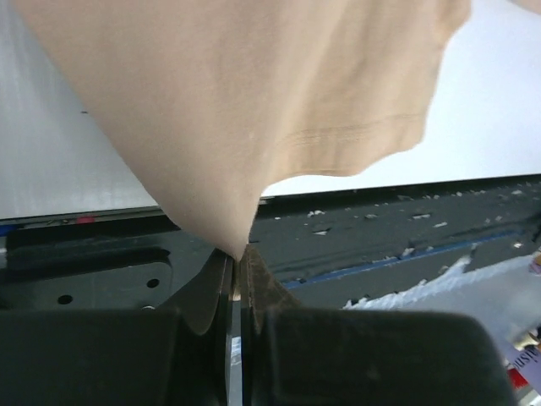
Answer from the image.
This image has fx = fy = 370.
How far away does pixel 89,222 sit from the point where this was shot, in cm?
16 cm or so.
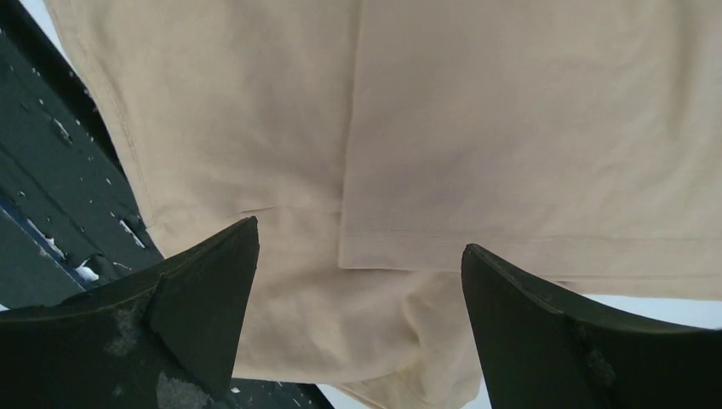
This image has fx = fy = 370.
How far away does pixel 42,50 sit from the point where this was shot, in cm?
16 cm or so.
